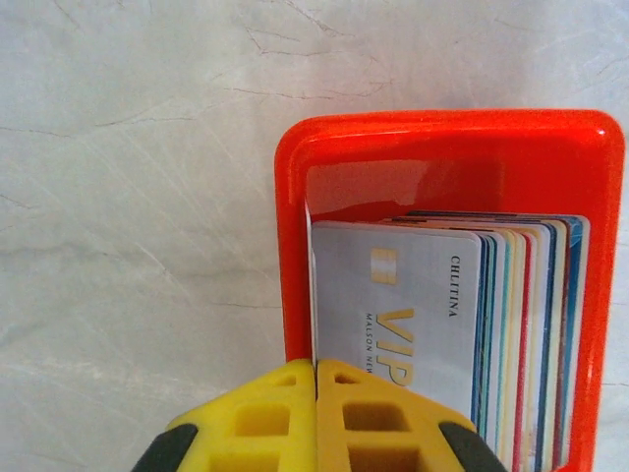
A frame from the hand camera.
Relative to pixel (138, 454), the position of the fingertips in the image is higher.
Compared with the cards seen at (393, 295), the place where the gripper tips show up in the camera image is lower.
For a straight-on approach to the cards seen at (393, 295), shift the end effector 0.8 in right and 0.6 in up.
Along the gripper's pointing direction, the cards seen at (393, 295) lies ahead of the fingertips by 0.6 in.
